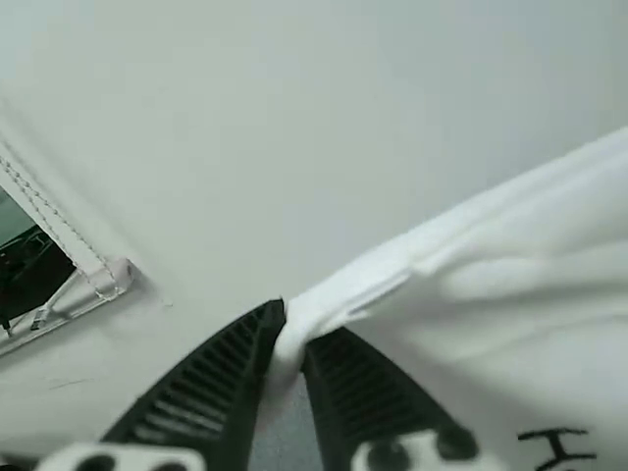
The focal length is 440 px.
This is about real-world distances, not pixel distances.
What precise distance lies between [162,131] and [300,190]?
123 mm

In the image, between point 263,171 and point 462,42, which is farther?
point 263,171

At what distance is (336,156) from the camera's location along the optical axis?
36.5cm

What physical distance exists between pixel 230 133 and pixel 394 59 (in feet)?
0.459

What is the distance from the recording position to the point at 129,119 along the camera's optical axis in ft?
1.170

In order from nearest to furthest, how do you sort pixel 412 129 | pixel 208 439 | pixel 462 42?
pixel 208 439
pixel 462 42
pixel 412 129

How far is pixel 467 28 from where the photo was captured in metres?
0.314

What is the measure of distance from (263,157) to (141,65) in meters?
0.113

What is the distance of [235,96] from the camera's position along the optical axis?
344mm

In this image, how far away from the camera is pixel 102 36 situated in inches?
12.81

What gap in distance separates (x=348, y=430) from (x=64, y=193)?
0.388 meters

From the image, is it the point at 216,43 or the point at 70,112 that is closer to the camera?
the point at 216,43

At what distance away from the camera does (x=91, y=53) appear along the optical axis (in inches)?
13.07

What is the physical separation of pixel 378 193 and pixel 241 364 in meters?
0.294

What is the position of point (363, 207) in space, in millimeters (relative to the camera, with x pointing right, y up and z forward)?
(45, 25, 388)

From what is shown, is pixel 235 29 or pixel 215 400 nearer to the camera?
pixel 215 400

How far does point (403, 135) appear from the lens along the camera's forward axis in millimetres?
354

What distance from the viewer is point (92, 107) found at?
353mm

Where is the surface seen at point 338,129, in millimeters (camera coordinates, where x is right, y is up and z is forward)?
(21, 86, 353)

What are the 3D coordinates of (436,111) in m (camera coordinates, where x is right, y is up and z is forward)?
(0.096, 0.097, 0.343)

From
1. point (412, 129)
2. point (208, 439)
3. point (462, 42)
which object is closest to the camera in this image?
point (208, 439)

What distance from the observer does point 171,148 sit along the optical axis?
0.368 metres

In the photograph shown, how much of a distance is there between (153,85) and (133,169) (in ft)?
0.247
